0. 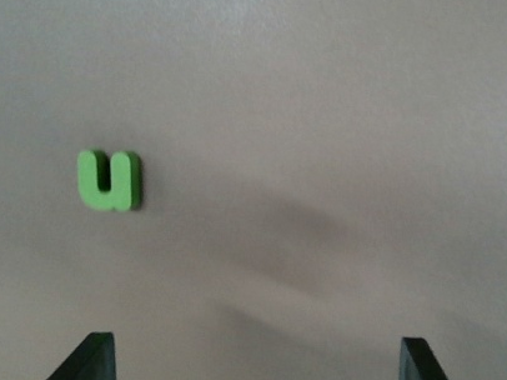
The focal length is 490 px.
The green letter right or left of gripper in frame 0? left
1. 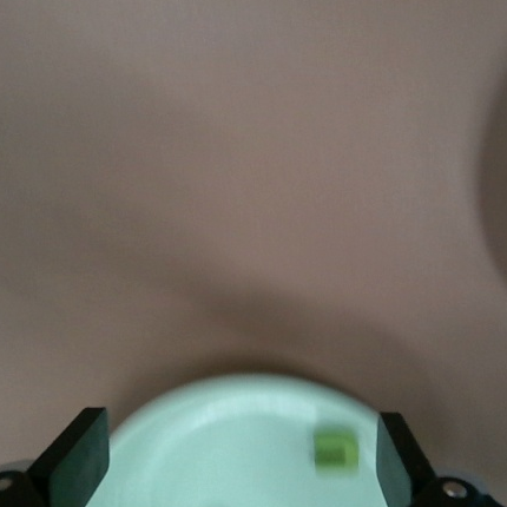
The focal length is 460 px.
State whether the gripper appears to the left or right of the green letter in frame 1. left
